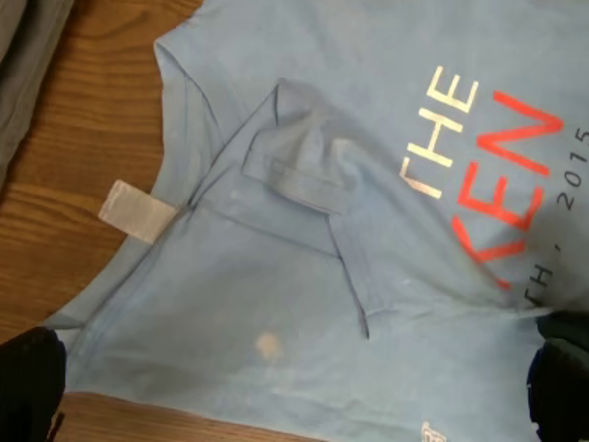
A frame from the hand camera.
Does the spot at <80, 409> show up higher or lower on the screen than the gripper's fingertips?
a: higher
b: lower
b
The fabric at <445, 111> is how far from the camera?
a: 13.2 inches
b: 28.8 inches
a
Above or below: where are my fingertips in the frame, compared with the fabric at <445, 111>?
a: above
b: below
b
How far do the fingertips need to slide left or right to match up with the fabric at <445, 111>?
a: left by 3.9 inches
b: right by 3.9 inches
b
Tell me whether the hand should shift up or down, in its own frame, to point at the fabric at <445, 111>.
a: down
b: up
a
